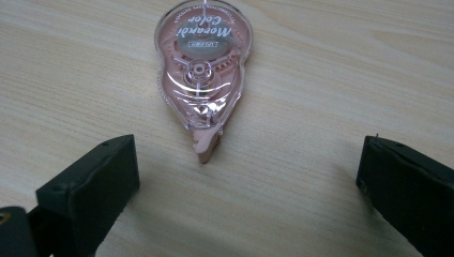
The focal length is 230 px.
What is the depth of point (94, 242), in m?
0.06
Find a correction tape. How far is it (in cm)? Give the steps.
Pixel: (203, 29)
Endpoints: (159, 81), (242, 81)
Size in the image = 242 - 159 = 83 px
Actual size ~ 4.0 cm
Distance = focal length * actual size / size in the image = 230 * 4.0 / 83 = 11.1 cm
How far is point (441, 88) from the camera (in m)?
0.12
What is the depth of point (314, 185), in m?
0.10
